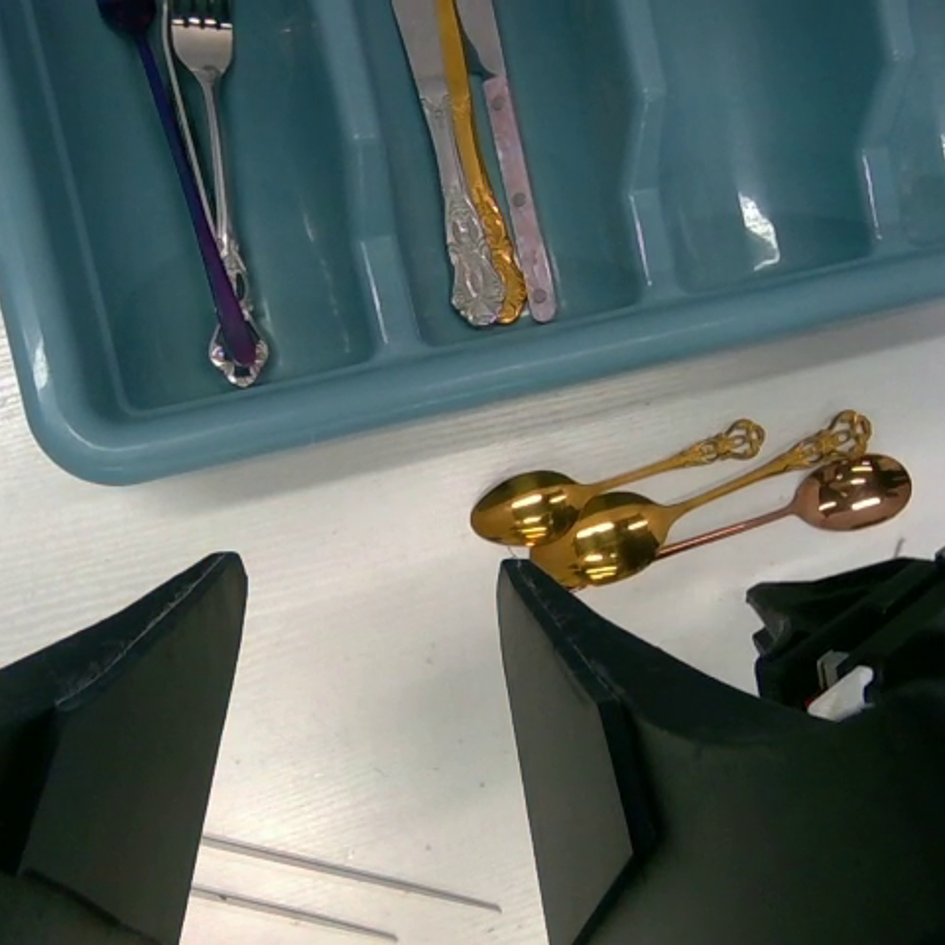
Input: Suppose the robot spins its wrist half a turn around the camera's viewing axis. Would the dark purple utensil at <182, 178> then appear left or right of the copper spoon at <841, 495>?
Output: right
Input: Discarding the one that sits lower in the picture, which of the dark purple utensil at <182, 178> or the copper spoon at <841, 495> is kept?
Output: the dark purple utensil
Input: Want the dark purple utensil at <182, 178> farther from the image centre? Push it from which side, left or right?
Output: right
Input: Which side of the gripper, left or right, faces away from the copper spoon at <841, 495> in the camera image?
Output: left
